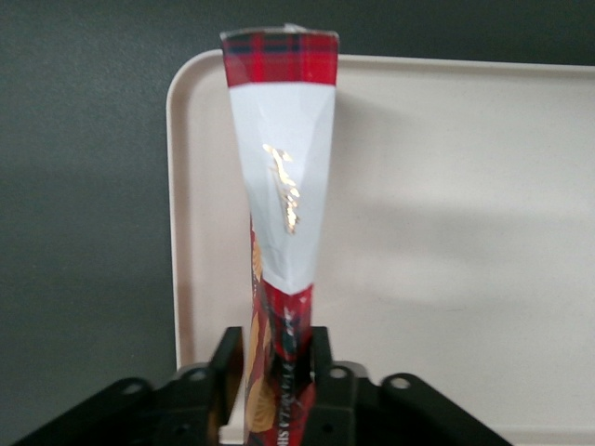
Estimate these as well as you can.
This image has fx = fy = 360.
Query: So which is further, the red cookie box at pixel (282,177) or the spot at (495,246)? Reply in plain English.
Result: The spot at (495,246).
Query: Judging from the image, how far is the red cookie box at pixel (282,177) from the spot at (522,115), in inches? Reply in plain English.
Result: That's roughly 7.7 inches.
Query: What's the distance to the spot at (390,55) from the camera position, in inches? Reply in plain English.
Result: The camera is 8.8 inches from the spot at (390,55).
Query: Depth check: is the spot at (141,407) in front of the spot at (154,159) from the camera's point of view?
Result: yes
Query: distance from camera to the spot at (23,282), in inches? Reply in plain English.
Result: Estimated at 9.7 inches.
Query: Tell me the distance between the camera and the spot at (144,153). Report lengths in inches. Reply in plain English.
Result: 9.1 inches from the camera.
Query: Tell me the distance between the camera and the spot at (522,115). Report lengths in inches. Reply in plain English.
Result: 9.1 inches from the camera.
